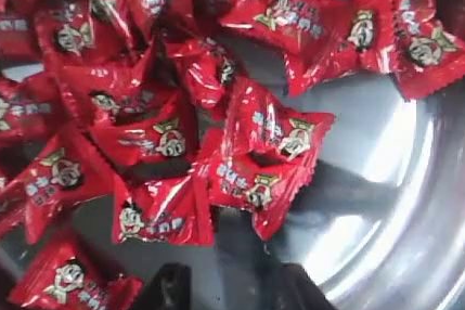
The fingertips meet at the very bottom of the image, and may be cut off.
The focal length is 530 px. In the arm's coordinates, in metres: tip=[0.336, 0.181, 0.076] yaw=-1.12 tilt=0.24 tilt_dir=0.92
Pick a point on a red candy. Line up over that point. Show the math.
Red candy: at (166, 209)
Spot straight below the gripper: (253, 219)
Gap right in the image ≈ -0.032 m
Gap up in the image ≈ 0.003 m
Image right, in the arm's axes = (cos(yaw), sin(yaw)) = (cos(-1.12), sin(-1.12)) = (0.436, -0.900)
Image up, in the arm's axes = (-sin(yaw), cos(yaw)) = (0.900, 0.436)
Move = gap right * image right + gap up * image up = -0.032 * (0.436, -0.900) + 0.003 * (0.900, 0.436) = (-0.011, 0.030) m
Target = tip + move = (0.336, 0.181) + (-0.011, 0.030) = (0.325, 0.211) m
Length of the move = sqrt((-0.011)^2 + 0.030^2) = 0.032 m
Lined up already (within 0.02 m)? 0.032 >= 0.02, so no
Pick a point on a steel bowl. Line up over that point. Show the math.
Steel bowl: at (402, 224)
Spot straight below the gripper: (253, 219)
Gap right in the image ≈ 0.055 m
Gap up in the image ≈ -0.002 m
Image right, in the arm's axes = (cos(yaw), sin(yaw)) = (cos(-1.12), sin(-1.12)) = (0.436, -0.900)
Image up, in the arm's axes = (-sin(yaw), cos(yaw)) = (0.900, 0.436)
Move = gap right * image right + gap up * image up = 0.055 * (0.436, -0.900) + (-0.002) * (0.900, 0.436) = (0.022, -0.050) m
Target = tip + move = (0.336, 0.181) + (0.022, -0.050) = (0.358, 0.131) m
Length of the move = sqrt(0.022^2 + (-0.050)^2) = 0.055 m
Lined up already (within 0.02 m)? 0.055 >= 0.02, so no
